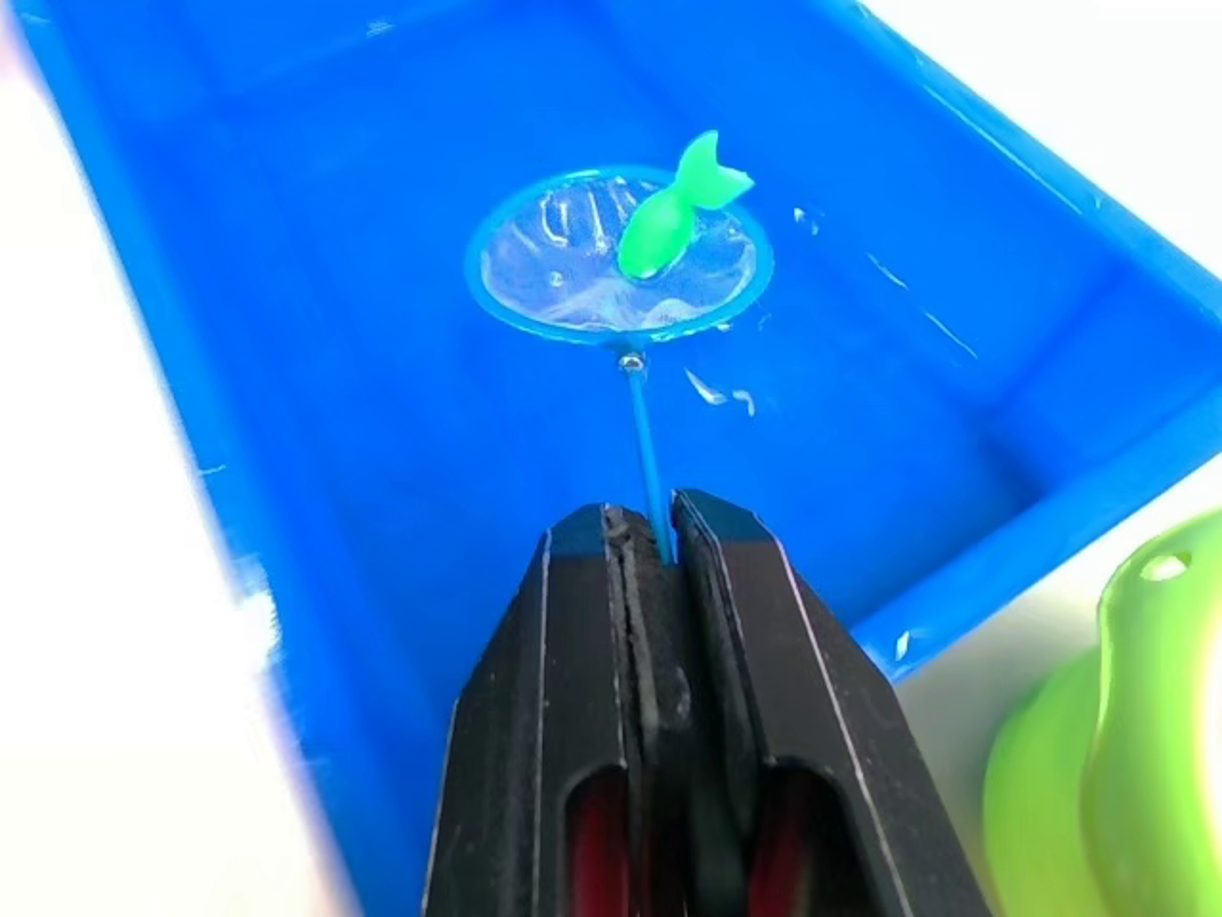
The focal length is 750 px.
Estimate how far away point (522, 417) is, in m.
0.205
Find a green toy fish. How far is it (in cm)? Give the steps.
Pixel: (659, 230)
Opposite edges: (618, 264), (718, 167)
Size in the image = √((718 - 618)² + (264 - 167)²) = 139 px
True size ≈ 3.5 cm
Depth = focal length × true size / size in the image = 750 × 3.5 / 139 = 18.9 cm
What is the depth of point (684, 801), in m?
0.061
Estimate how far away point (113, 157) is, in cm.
16.9
